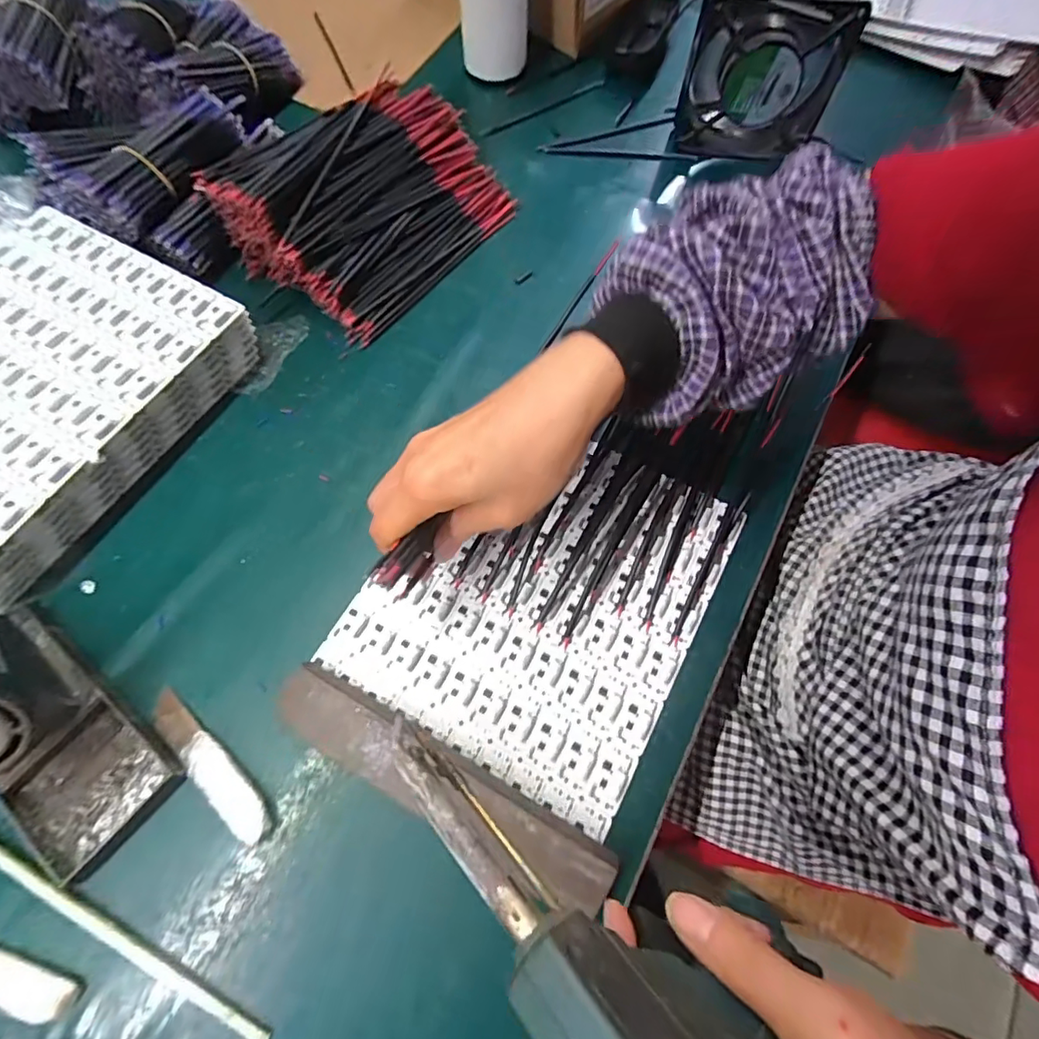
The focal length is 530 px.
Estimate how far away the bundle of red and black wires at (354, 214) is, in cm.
44.4
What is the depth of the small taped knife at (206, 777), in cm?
30.2
